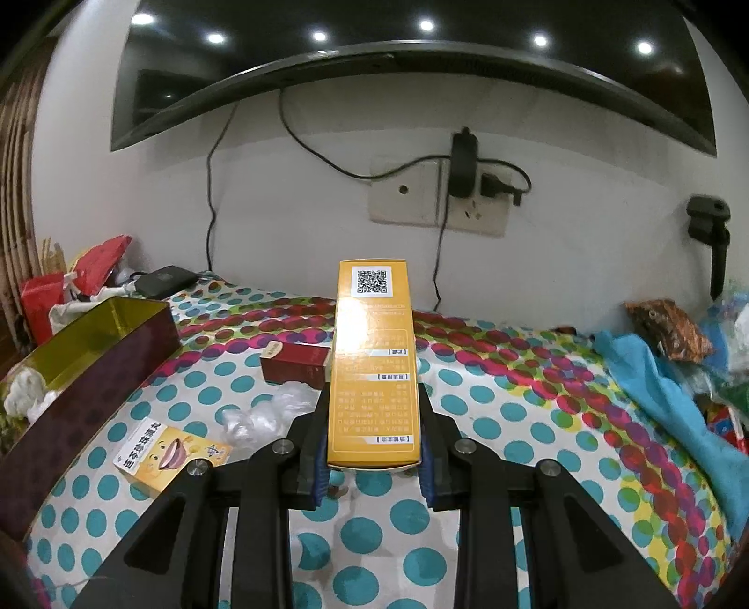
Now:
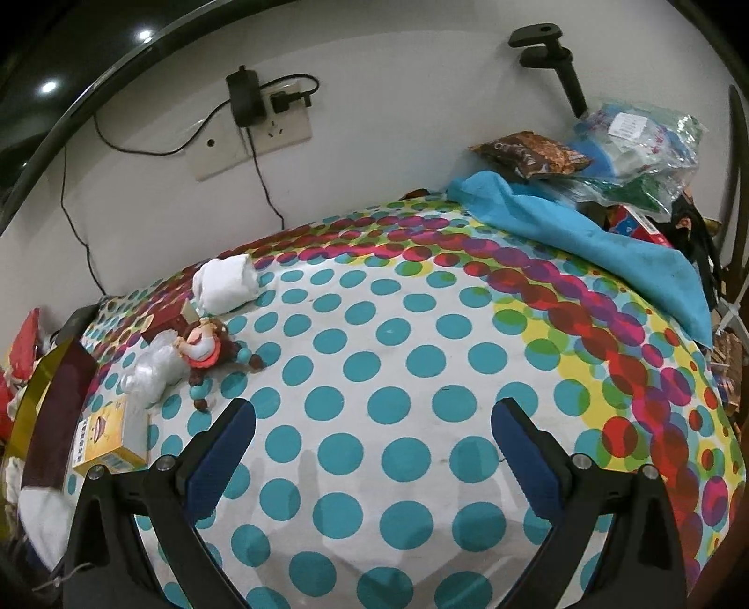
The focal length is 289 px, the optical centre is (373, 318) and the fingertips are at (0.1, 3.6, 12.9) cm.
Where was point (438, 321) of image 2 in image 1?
[581, 484]
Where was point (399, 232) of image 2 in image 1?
[552, 371]
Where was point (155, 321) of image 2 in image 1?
[283, 354]
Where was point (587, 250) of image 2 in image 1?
[694, 446]
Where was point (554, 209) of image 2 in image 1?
[681, 398]
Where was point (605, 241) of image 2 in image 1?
[710, 442]
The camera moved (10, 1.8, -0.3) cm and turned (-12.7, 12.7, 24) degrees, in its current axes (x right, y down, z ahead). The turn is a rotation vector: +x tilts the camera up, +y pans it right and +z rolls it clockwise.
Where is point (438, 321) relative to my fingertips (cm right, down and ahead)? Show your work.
Match in image 1: (581, 484)
Lens distortion: too large to triangulate
Estimated depth ≈ 19.7 cm
Right of the camera = (x - centre x) * depth / focal length = (438 - 373) * 19.7 / 289 = 4.4 cm
Down from the camera = (y - centre y) * depth / focal length = (321 - 318) * 19.7 / 289 = 0.2 cm
From the fingertips = (right, down, depth) - fingertips = (4.4, 0.2, 19.7) - (0.1, 3.6, 12.9) = (4.3, -3.4, 6.8) cm
If I closed now, would that point be between the fingertips? no
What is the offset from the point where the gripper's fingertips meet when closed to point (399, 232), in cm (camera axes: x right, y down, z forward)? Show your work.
Match in image 1: (552, 371)
Lens distortion: too large to triangulate
Estimated depth ≈ 30.7 cm
Right of the camera ≈ 2.8 cm
Down from the camera ≈ -9.5 cm
From the fingertips = (right, down, depth) - fingertips = (2.8, -9.5, 30.7) - (0.1, 3.6, 12.9) = (2.7, -13.1, 17.8) cm
If I closed now, would that point be between the fingertips? no
